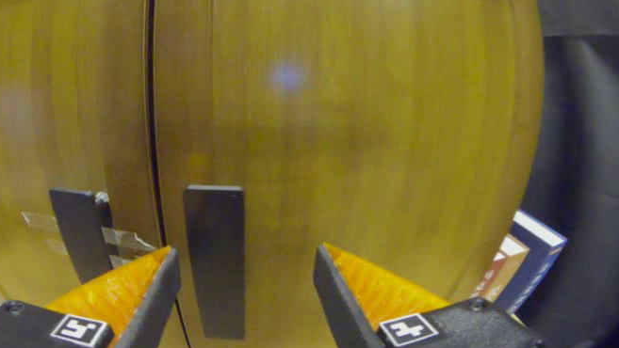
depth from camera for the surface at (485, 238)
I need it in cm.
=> 23.3 cm
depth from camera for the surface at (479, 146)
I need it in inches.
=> 7.5 in
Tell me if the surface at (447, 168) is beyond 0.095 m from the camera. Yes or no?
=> yes
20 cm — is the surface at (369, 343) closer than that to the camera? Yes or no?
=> yes
